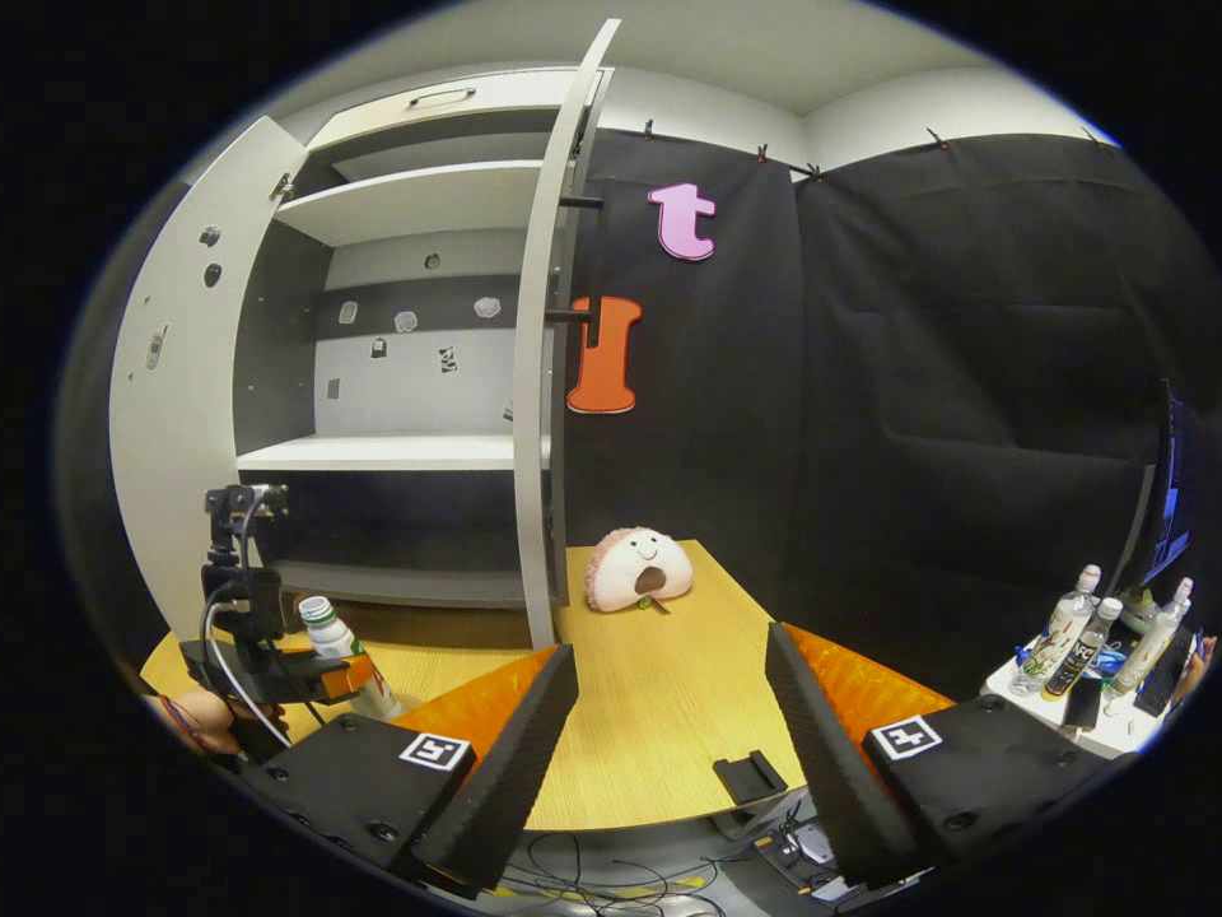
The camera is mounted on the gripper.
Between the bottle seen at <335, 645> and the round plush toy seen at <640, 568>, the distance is 53.8 cm.
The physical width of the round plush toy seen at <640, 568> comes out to 19.1 cm.
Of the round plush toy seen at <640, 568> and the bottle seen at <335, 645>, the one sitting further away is the round plush toy.
